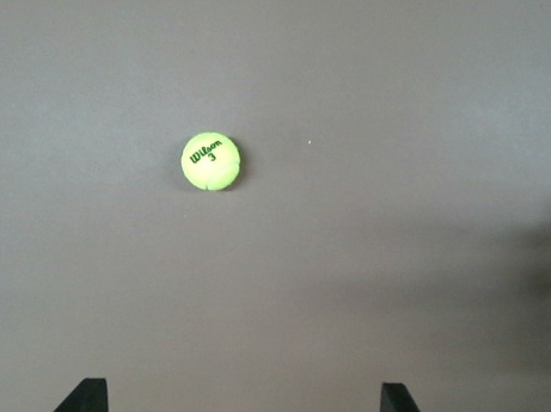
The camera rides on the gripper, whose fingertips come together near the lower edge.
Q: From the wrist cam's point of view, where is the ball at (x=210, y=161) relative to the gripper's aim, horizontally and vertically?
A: Left: 6.2 cm, up: 11.1 cm.
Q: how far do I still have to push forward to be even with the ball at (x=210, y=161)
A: Approx. 37.3 cm.
